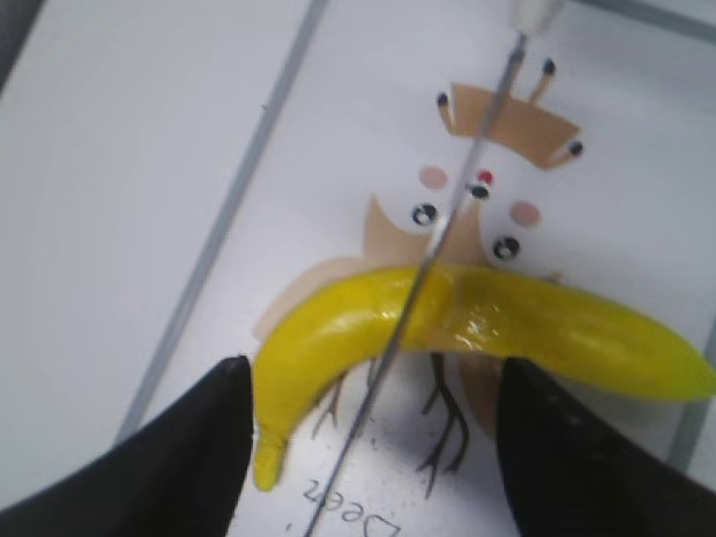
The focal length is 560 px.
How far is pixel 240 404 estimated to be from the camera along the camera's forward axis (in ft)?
0.366

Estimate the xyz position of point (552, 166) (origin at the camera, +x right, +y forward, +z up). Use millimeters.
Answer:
(85, 247, 45)

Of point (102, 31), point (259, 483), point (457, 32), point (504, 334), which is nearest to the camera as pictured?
point (504, 334)

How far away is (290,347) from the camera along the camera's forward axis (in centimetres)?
23.0

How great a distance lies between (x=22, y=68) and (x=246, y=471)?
28.0 centimetres

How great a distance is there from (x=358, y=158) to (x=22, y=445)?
0.213 metres

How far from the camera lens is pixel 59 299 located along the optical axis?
285mm

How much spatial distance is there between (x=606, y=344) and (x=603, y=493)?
15.1cm

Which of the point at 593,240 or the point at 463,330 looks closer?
the point at 463,330

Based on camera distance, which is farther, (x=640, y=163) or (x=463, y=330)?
(x=640, y=163)

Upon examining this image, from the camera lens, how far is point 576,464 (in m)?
0.082

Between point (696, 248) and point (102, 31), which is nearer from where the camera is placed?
point (696, 248)

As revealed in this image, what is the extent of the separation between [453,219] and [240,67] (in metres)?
0.130

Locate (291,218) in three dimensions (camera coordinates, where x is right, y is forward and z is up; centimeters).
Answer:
(-3.1, 26.4, 2.3)

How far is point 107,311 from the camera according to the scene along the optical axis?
0.280m

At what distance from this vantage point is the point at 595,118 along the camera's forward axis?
9.69 inches

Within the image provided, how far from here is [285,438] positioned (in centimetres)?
23.3

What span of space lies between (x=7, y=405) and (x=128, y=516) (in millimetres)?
266

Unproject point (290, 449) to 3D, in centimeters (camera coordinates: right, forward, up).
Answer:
(-3.0, 25.3, -8.0)

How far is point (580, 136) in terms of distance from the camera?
0.246 m

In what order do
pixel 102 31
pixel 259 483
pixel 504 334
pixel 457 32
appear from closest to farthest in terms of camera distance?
pixel 504 334 → pixel 259 483 → pixel 457 32 → pixel 102 31

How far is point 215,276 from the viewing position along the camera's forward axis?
26.9 centimetres

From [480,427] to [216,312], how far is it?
12.9cm
